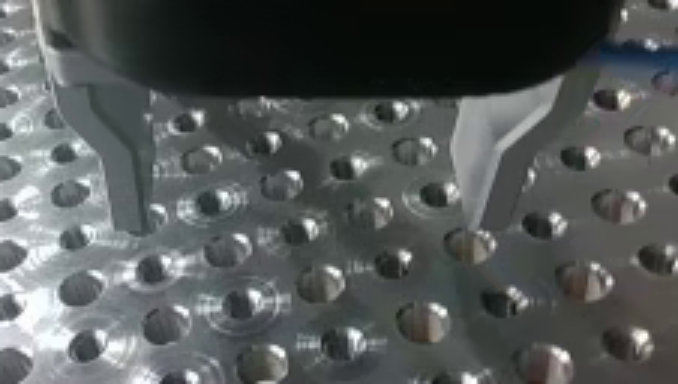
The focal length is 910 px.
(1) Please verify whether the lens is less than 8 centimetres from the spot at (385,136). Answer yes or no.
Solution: No.
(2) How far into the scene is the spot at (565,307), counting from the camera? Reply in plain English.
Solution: Maybe 15.8 centimetres.
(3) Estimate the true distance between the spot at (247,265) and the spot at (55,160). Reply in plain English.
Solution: About 5.8 centimetres, straight-line.
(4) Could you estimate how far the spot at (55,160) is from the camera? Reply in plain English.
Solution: Approximately 19.8 centimetres.
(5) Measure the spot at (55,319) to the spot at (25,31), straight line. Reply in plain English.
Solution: I'd say 10.5 centimetres.
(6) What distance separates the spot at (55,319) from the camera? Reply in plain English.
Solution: About 16.4 centimetres from the camera.
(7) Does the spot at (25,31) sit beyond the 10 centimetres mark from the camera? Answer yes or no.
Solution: Yes.
